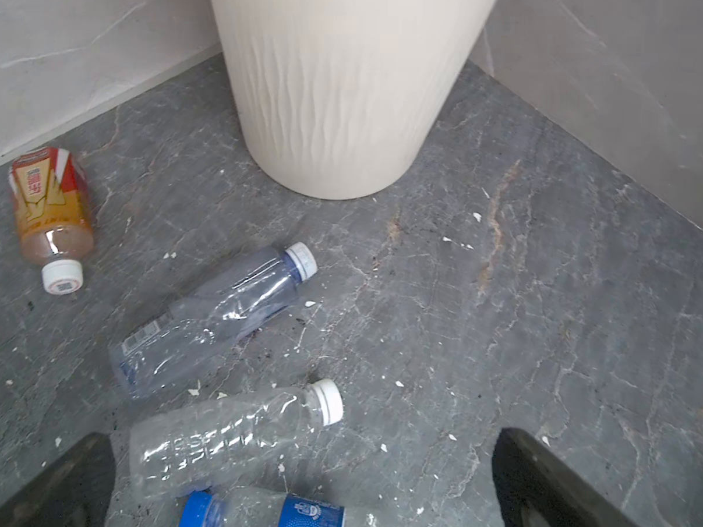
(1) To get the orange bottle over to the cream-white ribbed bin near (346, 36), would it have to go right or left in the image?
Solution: Right.
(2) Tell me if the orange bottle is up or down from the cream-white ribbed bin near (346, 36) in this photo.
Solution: Down.
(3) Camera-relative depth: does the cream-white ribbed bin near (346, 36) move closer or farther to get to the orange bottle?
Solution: Farther.
